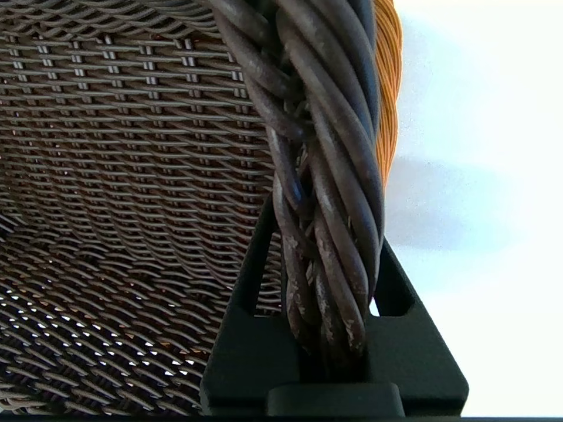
Could you estimate how far the spot at pixel 520,255 is from the camera (meters)?
=> 0.257
Tell me how far into the scene the spot at pixel 562,370 sits, measured from the camera. In meters, please.
=> 0.276
Which is more close to camera, the spot at pixel 526,87 or the spot at pixel 454,295?
=> spot at pixel 526,87
Does the camera see the spot at pixel 558,153 from a shorter distance than the spot at pixel 477,272?
=> Yes.
